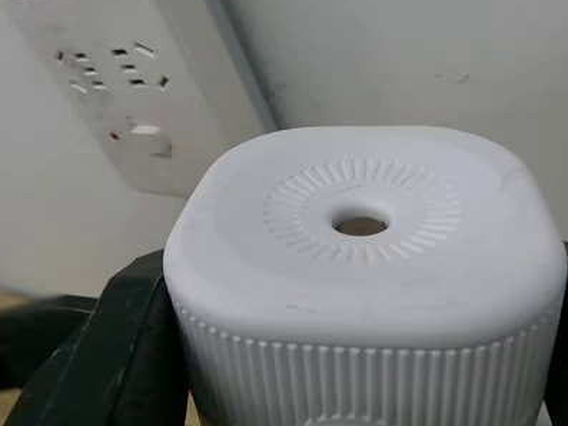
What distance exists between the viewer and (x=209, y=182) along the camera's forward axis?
0.313ft

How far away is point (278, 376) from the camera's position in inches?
2.74

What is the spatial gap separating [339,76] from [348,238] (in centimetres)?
12.9

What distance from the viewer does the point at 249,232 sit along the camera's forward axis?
3.18 inches

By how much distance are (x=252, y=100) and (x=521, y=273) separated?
13.9 cm

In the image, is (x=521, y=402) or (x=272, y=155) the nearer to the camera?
(x=521, y=402)

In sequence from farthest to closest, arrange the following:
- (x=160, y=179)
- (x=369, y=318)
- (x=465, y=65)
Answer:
(x=160, y=179)
(x=465, y=65)
(x=369, y=318)

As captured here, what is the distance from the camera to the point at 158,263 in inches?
3.53

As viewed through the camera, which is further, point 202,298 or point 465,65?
point 465,65

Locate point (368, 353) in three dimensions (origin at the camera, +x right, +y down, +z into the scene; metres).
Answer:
(0.010, 0.016, 0.065)

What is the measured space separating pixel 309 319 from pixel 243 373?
0.50 inches

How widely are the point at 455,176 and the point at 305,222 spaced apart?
0.027 metres

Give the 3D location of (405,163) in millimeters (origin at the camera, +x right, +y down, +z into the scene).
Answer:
(21, -8, 96)

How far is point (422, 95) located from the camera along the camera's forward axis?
0.186 m

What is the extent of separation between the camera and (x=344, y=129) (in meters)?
0.108

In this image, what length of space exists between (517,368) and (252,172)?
0.172 feet

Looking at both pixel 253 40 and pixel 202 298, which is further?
pixel 253 40

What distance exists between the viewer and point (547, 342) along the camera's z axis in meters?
0.071

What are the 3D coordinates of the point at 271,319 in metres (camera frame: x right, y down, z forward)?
(-0.001, 0.013, 0.067)

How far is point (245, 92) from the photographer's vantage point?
189 mm

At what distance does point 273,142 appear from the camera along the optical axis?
0.107m

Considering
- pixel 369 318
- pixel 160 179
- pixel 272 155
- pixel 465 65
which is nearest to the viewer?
pixel 369 318
